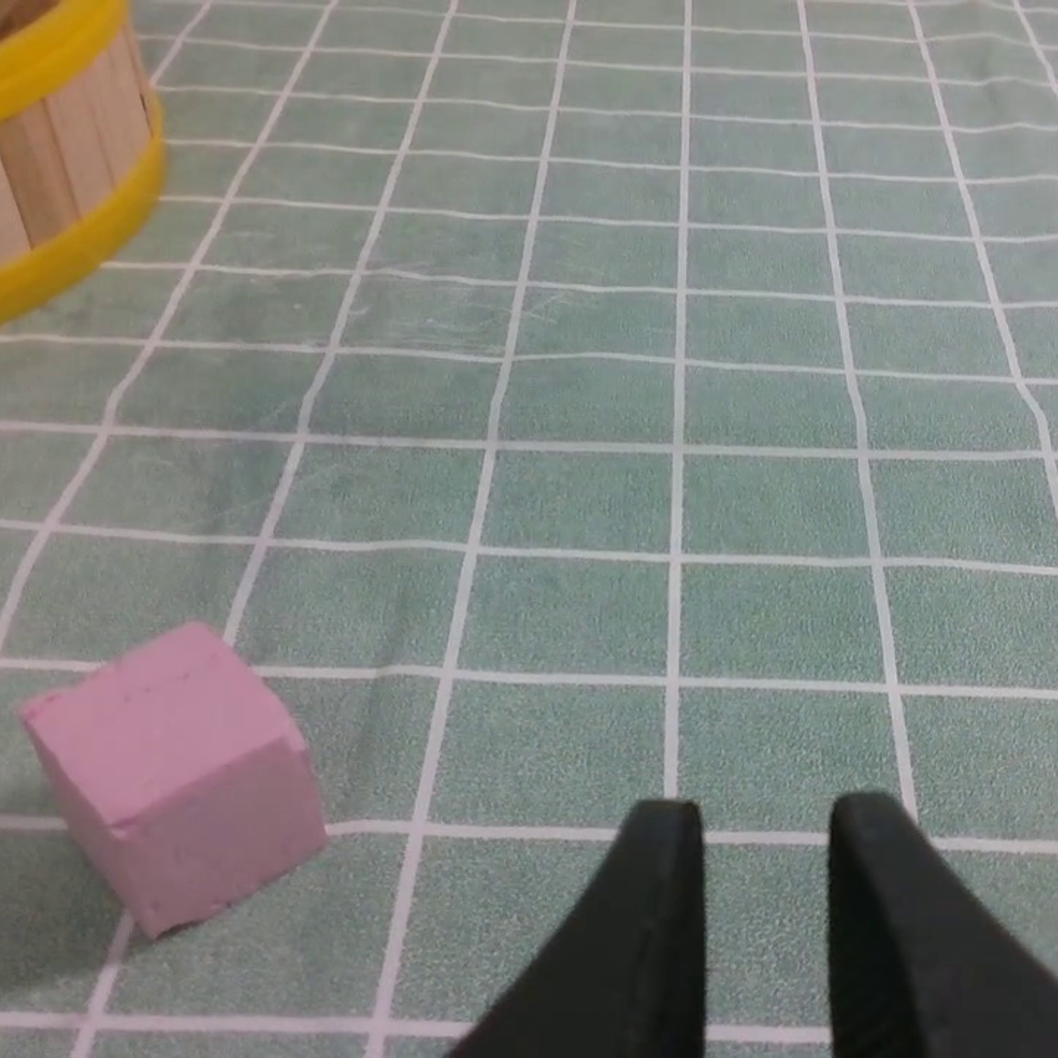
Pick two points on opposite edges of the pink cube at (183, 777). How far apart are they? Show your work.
True span ≈ 5.0 cm
Opposite edges: (122, 655), (244, 897)
Apparent span = √((244 - 122)² + (897 - 655)²) = 271 px
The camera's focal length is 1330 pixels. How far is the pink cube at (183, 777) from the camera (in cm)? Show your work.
Distance from the camera = focal length × true span / apparent span = 1330 × 5.0 / 271 = 24.5 cm
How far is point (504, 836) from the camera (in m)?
0.265
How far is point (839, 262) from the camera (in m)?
0.432
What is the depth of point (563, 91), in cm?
51.7
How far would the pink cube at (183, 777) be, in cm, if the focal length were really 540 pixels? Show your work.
Distance from the camera = focal length × true span / apparent span = 540 × 5.0 / 271 = 10.0 cm
